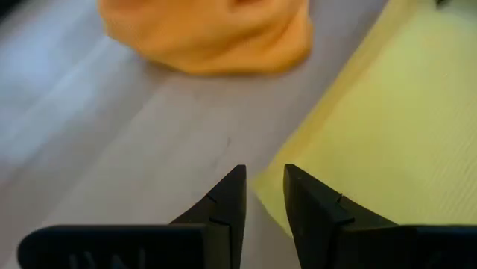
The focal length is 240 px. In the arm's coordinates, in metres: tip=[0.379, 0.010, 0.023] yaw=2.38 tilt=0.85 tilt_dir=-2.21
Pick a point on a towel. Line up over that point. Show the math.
Towel: at (262, 185)
Where the gripper would land: (266, 195)
Error right in the image ≈ -0.002 m
Error up in the image ≈ 0.005 m
Image right, in the arm's axes = (cos(yaw), sin(yaw)) = (cos(2.38), sin(2.38)) = (-0.724, 0.690)
Image up, in the arm's axes = (-sin(yaw), cos(yaw)) = (-0.690, -0.724)
Move = error right * image right + error up * image up = -0.002 * (-0.724, 0.690) + 0.005 * (-0.690, -0.724) = (-0.002, -0.005) m
Goal = tip + move = (0.379, 0.010) + (-0.002, -0.005) = (0.377, 0.005) m
Distance to move = sqrt((-0.002)^2 + (-0.005)^2) = 0.005 m
Lined up already (within 0.02 m)? 0.005 < 0.02, so yes
